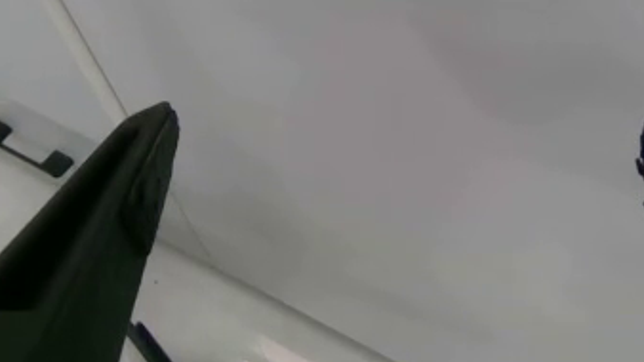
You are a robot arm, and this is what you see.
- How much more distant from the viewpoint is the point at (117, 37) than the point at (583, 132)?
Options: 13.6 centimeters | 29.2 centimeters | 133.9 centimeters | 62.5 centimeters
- 13.6 centimeters
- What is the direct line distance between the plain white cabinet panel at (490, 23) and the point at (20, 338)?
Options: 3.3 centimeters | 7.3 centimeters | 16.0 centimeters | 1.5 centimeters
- 16.0 centimeters
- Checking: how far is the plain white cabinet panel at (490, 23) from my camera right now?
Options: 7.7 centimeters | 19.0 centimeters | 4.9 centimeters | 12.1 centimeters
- 19.0 centimeters
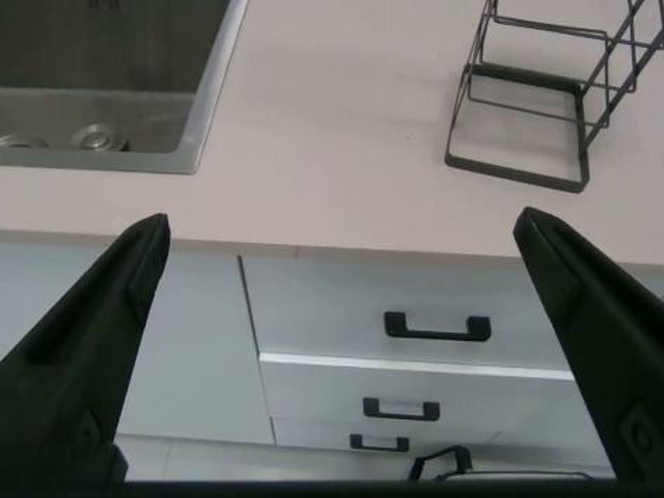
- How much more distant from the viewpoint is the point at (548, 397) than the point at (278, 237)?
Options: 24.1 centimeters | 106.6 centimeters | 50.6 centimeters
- 24.1 centimeters
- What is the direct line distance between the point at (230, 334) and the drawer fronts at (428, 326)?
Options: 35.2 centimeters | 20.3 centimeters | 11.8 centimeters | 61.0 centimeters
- 20.3 centimeters
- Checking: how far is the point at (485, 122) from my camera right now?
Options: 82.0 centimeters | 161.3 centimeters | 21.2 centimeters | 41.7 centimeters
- 41.7 centimeters
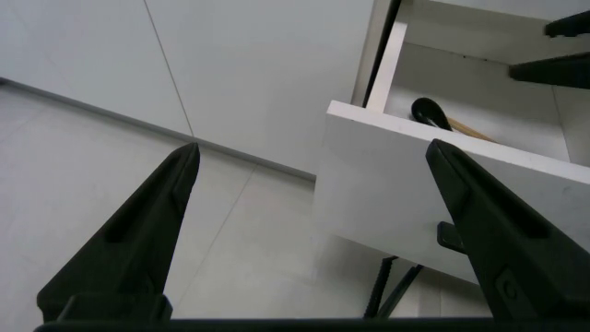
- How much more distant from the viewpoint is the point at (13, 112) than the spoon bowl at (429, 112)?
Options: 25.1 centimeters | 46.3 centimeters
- 46.3 centimeters
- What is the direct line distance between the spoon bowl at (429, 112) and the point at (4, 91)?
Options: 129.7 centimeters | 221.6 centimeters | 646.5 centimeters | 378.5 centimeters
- 129.7 centimeters
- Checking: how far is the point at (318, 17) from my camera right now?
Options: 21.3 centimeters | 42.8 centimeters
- 42.8 centimeters
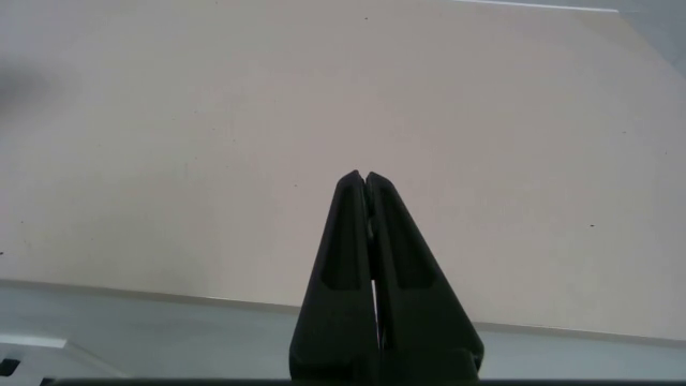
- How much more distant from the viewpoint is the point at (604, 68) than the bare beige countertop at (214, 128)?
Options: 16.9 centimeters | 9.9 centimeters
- 9.9 centimeters
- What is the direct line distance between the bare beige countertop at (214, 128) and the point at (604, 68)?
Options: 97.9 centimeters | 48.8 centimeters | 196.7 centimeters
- 48.8 centimeters
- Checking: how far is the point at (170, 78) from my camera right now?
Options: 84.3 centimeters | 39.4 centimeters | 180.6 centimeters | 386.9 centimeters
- 39.4 centimeters
